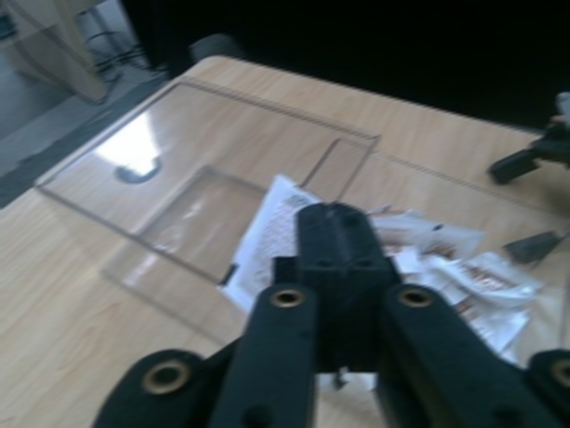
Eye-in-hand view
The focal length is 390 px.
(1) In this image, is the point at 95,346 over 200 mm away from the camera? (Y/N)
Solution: Y
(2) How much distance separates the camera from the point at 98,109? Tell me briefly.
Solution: About 1498 mm from the camera.
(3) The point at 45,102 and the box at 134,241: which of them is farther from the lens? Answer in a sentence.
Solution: The point at 45,102 is further away.
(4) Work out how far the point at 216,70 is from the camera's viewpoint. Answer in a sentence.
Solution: Its depth is about 552 mm.
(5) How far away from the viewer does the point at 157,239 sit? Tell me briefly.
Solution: 359 mm, roughly.
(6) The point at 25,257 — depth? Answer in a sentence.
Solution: I'd estimate 353 mm.
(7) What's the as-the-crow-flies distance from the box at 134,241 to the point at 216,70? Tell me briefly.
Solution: Estimated: 395 mm.
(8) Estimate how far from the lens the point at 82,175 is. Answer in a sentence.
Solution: I'd say 282 mm.
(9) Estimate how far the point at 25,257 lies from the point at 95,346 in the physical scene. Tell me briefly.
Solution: About 125 mm.
